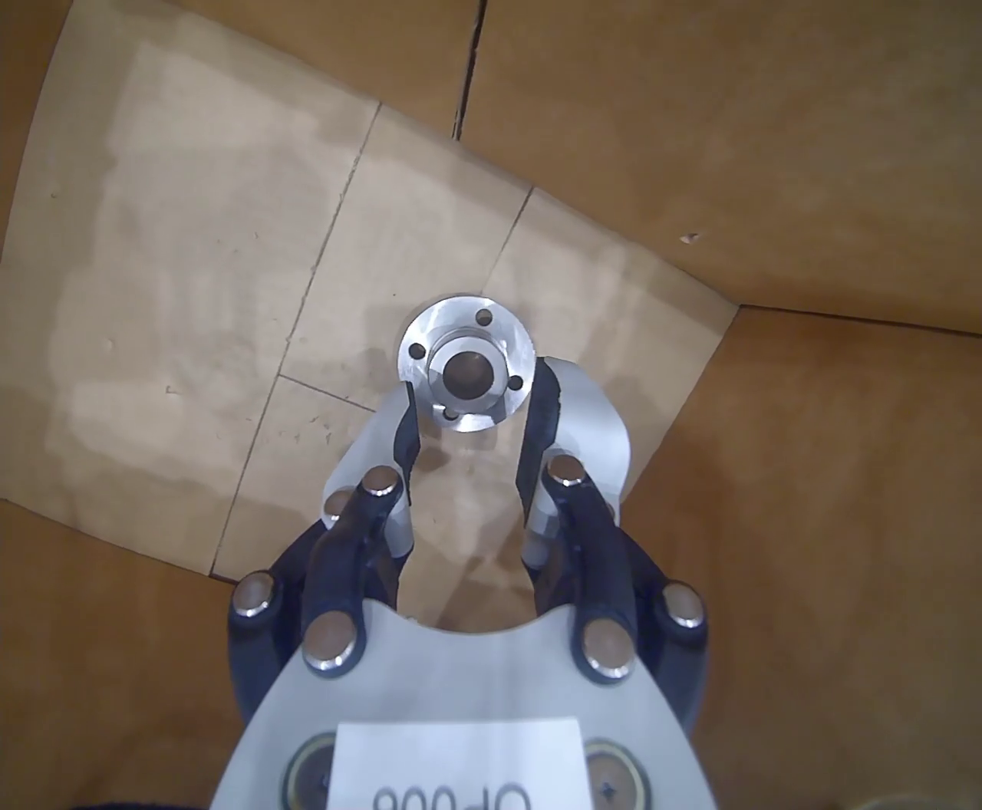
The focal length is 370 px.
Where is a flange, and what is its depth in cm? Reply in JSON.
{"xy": [466, 370], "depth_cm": 13.7}
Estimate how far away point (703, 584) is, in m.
0.13
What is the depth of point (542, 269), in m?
0.14
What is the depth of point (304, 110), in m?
0.12
